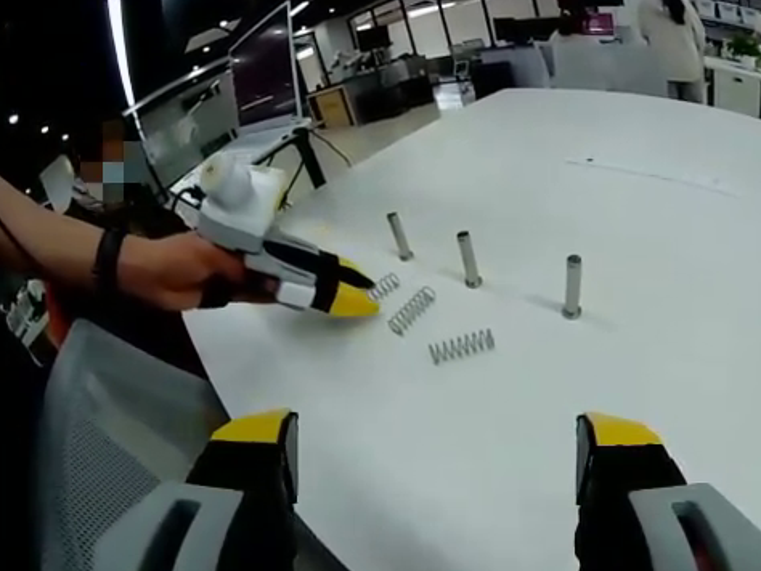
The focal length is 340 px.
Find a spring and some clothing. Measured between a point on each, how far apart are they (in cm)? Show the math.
Spring: at (472, 344), depth: about 27.3 cm
Clothing: at (679, 44), depth: about 137.6 cm
Offset across the image: about 221.0 cm
Depth offset = 137.6 - 27.3 = 110.3 cm
Distance = sqrt(offset across the image^2 + depth offset^2) = sqrt(221.0^2 + 110.3^2) = 247.0 cm
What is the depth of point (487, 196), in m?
0.469
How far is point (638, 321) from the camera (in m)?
0.244
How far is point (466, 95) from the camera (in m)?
4.588
